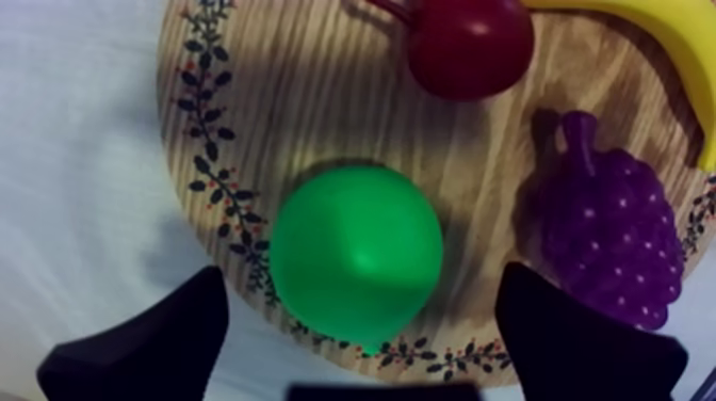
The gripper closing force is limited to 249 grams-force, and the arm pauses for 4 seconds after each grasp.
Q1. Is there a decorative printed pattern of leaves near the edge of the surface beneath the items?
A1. Yes, a pattern of dark leaves and red dots runs near the edge.

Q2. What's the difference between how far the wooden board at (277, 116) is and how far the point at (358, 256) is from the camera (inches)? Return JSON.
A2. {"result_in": 1.4}

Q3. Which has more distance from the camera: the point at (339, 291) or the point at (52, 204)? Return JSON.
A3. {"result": "point at (52, 204)"}

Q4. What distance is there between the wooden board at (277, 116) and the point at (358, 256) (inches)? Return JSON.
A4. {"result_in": 2.9}

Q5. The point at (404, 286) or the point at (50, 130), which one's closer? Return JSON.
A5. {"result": "point at (404, 286)"}

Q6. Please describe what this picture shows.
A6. The picture shows several toy-like fruits resting on a wooden board on a pale surface, with dark gripper fingers at the lower edge.

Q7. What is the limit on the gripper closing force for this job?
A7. The gripper closing force is limited to 249 grams-force.

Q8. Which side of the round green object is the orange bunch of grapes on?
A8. The right side, but the grapes are purple.

